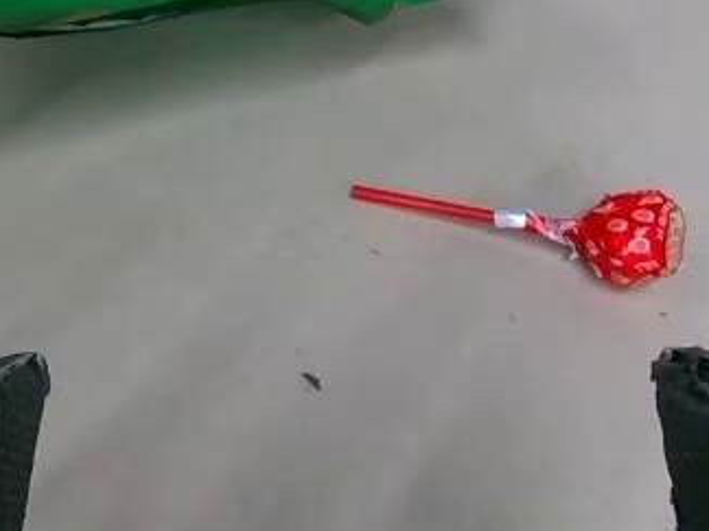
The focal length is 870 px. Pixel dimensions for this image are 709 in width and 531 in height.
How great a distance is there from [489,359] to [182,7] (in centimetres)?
12.9

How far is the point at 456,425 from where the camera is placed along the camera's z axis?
6.68 inches

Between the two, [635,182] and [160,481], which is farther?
[635,182]

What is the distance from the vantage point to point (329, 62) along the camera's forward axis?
247 mm

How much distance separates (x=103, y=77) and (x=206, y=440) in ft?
0.36

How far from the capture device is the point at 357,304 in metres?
0.19

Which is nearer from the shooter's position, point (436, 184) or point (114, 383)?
point (114, 383)

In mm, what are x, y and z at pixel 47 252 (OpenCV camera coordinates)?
(-64, -3, 176)

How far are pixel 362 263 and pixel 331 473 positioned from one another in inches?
2.16

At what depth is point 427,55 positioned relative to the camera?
0.851 feet

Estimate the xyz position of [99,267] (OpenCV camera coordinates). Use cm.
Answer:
(-5.3, 0.0, 17.6)

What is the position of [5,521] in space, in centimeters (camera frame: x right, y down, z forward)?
(-3.5, 2.6, 8.3)

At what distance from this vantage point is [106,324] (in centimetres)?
16.7

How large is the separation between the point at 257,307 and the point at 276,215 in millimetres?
29

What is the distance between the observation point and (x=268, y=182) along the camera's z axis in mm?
207

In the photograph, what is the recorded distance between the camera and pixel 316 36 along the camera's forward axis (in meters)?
0.26

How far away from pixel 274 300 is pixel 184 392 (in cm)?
3.1

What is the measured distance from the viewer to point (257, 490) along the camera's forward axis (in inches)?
5.89

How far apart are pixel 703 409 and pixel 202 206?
12.9 cm

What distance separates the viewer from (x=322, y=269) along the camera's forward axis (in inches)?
7.52
